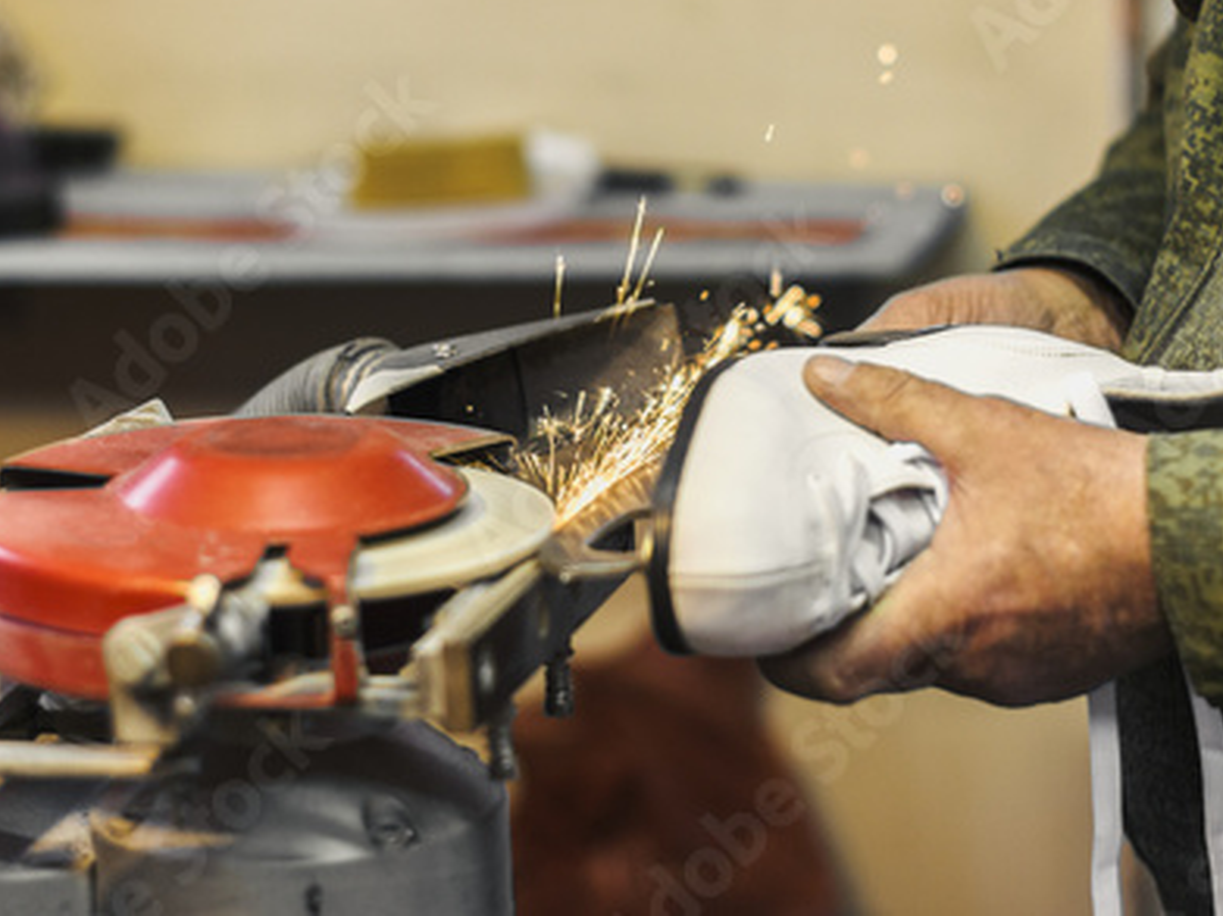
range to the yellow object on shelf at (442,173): 2.310 metres
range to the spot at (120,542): 1.005 metres
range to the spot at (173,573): 0.985 metres
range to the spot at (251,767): 1.039 metres
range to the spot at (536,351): 1.208 metres
